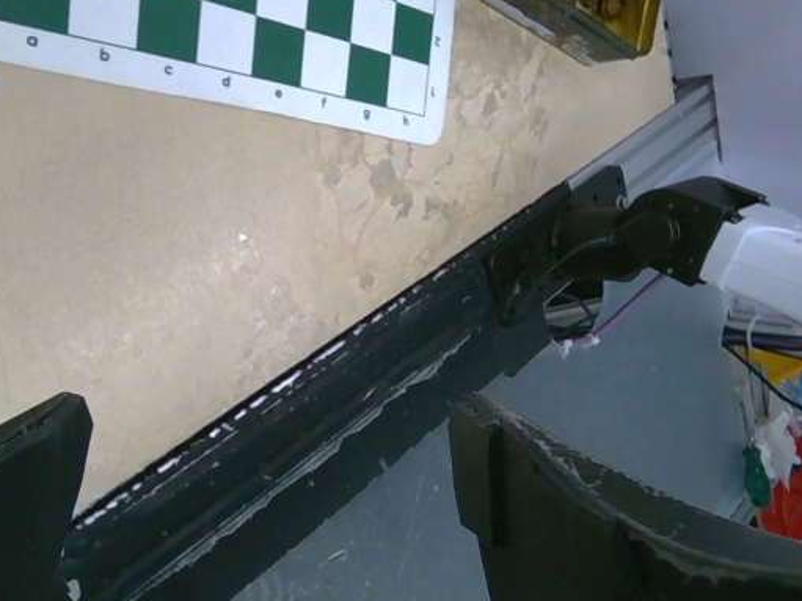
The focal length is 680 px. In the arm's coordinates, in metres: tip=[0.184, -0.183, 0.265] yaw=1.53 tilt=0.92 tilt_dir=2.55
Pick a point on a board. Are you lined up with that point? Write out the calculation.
Board: at (272, 11)
Spot straight below the gripper: (20, 306)
Error right in the picture ≈ 0.150 m
Error up in the picture ≈ 0.178 m
Picture right, in the arm's axes = (cos(yaw), sin(yaw)) = (cos(1.53), sin(1.53)) = (0.041, 0.999)
Picture up, in the arm's axes = (-sin(yaw), cos(yaw)) = (-0.999, 0.041)
Move = error right · picture right + error up · picture up = 0.150 · (0.041, 0.999) + 0.178 · (-0.999, 0.041) = (-0.172, 0.157) m
Goal = tip + move = (0.184, -0.183) + (-0.172, 0.157) = (0.012, -0.026) m
Distance to move = √((-0.172)² + 0.157²) = 0.233 m
Lined up (within 0.02 m)? 0.233 ≥ 0.02, so no
